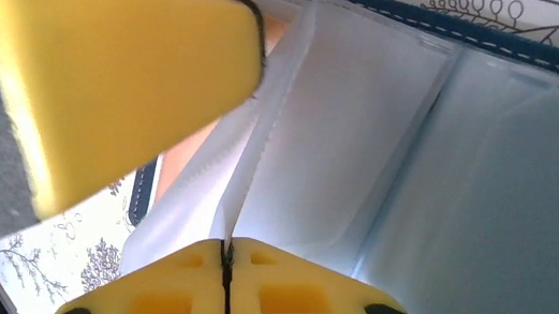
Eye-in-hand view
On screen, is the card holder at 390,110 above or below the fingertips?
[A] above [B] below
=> A
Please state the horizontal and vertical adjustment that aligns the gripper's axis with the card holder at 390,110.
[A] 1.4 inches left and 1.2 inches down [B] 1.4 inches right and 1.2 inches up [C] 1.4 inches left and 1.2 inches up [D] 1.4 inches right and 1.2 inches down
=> B
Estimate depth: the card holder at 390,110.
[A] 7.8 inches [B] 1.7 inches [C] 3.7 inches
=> C
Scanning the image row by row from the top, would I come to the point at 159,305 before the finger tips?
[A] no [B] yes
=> A
